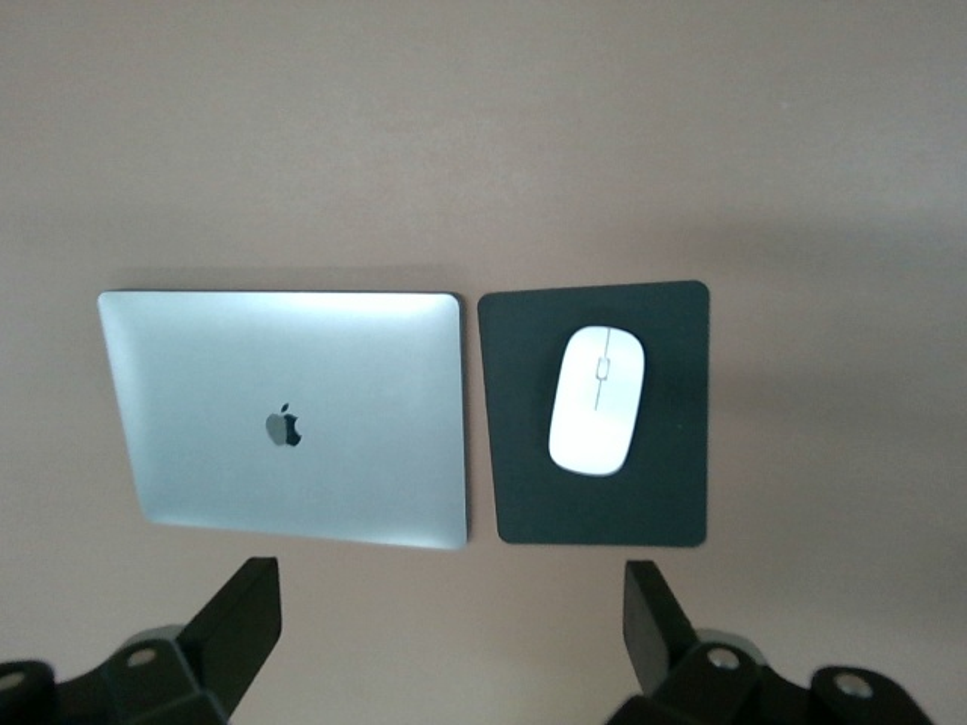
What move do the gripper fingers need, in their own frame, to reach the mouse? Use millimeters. 89 mm to the right, 42 mm up, 251 mm forward
